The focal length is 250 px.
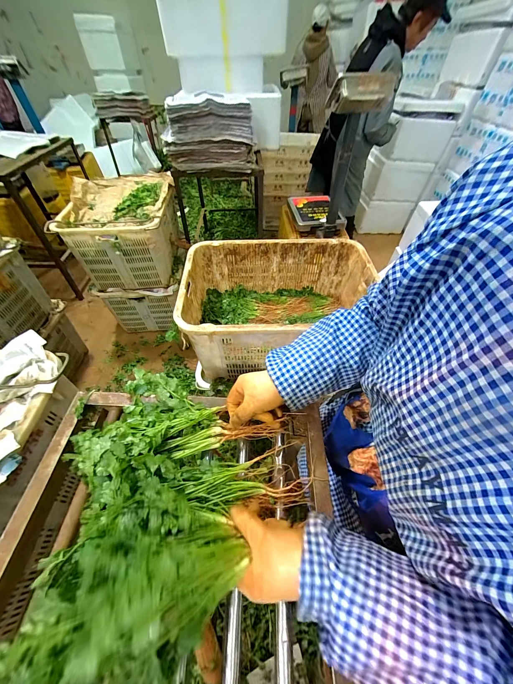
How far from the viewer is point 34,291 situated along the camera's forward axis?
3.762 ft

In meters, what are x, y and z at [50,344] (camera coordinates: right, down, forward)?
(-1.041, 0.014, 1.255)

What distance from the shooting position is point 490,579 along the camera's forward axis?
0.158 meters

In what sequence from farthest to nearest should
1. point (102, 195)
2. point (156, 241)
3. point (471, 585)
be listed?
point (102, 195)
point (156, 241)
point (471, 585)

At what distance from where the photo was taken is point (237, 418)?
0.381 meters

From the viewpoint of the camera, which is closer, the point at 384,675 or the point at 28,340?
the point at 384,675

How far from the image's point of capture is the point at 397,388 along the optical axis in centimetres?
22.8

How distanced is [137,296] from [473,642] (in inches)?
59.18

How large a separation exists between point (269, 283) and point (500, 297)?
1032 mm

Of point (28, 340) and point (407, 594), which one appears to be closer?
point (407, 594)

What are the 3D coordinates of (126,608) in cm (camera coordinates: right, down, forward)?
(-11.3, 23.3, 21.6)

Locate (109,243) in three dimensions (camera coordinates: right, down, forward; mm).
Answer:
(-668, -449, 1128)

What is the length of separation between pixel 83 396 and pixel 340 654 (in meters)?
0.485

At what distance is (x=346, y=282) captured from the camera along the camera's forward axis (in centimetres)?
107.8

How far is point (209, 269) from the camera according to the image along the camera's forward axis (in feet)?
3.511

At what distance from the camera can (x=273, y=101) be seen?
139.5 cm

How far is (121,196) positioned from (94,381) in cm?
103.7

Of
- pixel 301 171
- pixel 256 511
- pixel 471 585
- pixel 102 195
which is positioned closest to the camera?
pixel 471 585

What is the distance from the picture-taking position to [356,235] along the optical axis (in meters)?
2.525

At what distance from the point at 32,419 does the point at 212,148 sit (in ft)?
4.531

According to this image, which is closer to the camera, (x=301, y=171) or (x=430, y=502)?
(x=430, y=502)

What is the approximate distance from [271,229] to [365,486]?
2.590 m

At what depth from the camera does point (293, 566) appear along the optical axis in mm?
263
